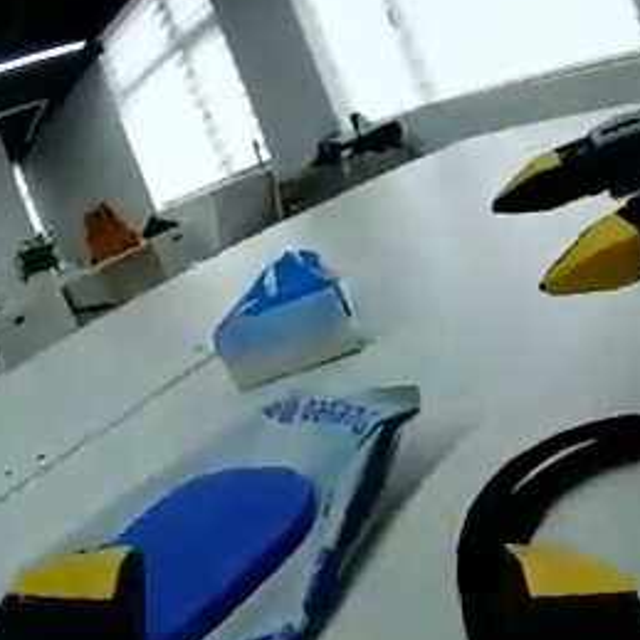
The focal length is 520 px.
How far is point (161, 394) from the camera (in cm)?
45.5
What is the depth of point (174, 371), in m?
0.498
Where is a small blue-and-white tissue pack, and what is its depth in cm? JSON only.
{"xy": [295, 324], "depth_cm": 38.4}
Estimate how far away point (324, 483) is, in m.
0.220
